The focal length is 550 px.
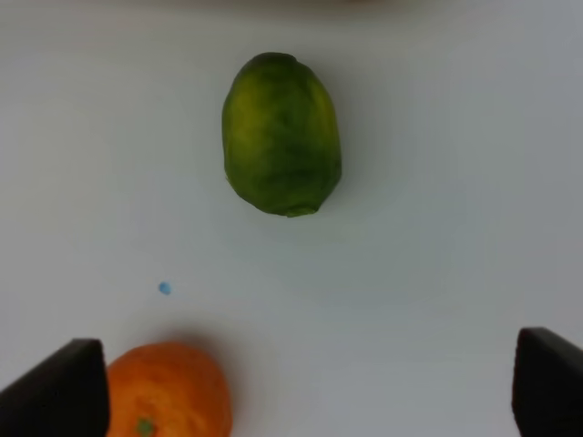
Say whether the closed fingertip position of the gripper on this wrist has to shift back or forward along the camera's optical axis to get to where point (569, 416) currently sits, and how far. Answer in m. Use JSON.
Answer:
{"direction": "back", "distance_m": 0.023}

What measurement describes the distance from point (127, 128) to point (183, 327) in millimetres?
121

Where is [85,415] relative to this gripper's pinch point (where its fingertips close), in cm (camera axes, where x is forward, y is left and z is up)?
(-1.1, 4.5, -0.7)

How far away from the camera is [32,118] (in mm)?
330

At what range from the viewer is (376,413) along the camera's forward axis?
0.302 metres

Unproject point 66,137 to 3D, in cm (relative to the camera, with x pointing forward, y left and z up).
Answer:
(32.8, 13.2, 5.1)

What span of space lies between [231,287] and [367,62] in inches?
5.92

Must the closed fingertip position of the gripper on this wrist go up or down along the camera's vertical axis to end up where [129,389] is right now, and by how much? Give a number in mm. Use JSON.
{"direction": "down", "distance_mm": 49}

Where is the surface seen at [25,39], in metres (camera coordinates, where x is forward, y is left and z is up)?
(0.334, 0.159, 0.110)

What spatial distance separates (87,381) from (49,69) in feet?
0.897

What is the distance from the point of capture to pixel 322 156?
267mm

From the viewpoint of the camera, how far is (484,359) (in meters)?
0.299

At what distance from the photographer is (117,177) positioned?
32.3cm

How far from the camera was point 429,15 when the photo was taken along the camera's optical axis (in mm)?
315

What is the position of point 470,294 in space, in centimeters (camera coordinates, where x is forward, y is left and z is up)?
(30.2, -9.8, -3.9)

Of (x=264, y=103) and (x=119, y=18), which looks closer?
(x=264, y=103)

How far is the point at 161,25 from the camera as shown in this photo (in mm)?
327

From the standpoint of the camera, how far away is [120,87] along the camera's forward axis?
327mm

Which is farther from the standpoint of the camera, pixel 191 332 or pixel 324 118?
pixel 191 332

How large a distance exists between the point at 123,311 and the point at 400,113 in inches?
7.69

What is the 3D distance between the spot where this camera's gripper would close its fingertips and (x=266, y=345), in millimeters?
195

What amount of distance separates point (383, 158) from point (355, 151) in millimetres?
16

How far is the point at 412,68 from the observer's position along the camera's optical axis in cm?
31.3

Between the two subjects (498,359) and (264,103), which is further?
(498,359)

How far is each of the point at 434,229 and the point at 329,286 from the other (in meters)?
0.067
